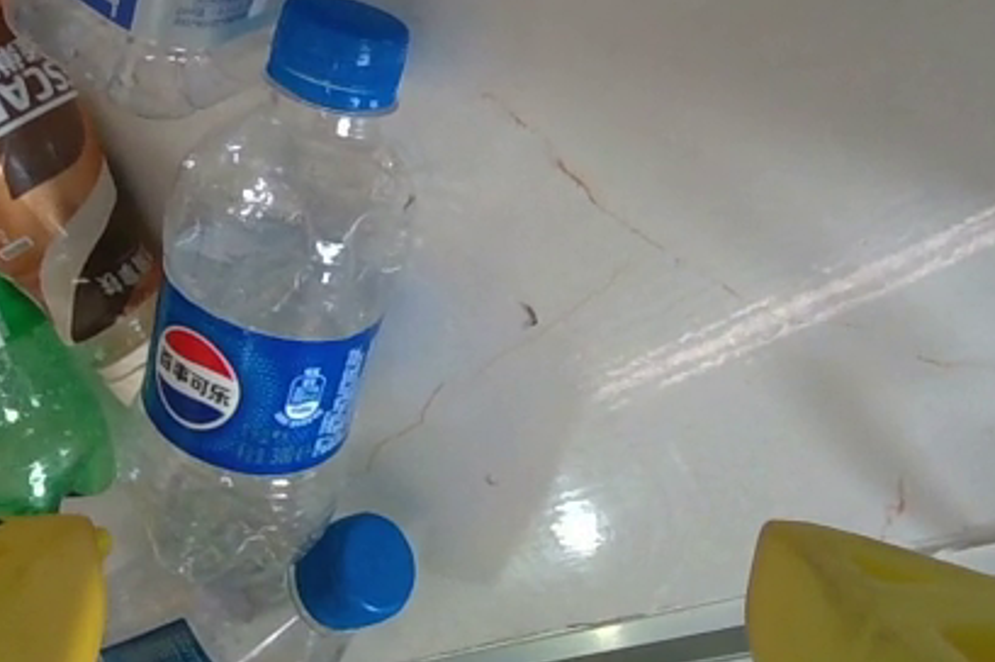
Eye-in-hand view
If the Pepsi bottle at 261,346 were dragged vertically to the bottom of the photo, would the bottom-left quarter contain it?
yes
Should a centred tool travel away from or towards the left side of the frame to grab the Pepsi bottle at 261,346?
towards
